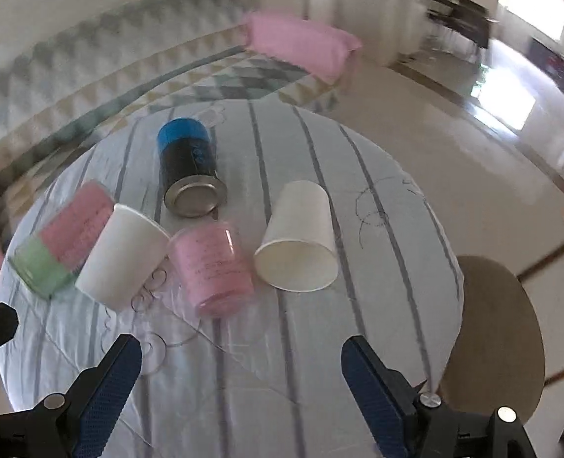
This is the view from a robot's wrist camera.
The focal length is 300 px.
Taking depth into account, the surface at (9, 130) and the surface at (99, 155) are 35.0 inches apart.
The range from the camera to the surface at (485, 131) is 75.2 inches.
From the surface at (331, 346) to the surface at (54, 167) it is 45.0 inches.
